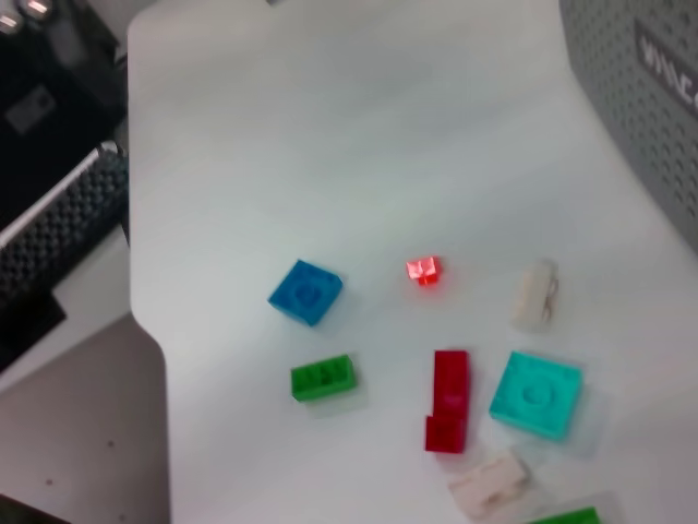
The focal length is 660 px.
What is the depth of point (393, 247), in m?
0.38
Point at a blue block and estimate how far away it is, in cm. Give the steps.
Location: (304, 290)
Endpoints: (290, 316), (322, 268)
Size in pixels = sqrt((322 - 290)^2 + (316 - 268)^2) = 58 px
Physical size ≈ 3.3 cm
Distance = focal length * physical size / size in pixels = 660 * 3.3 / 58 = 37.6 cm
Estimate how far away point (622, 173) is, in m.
0.35
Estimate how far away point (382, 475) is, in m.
0.30
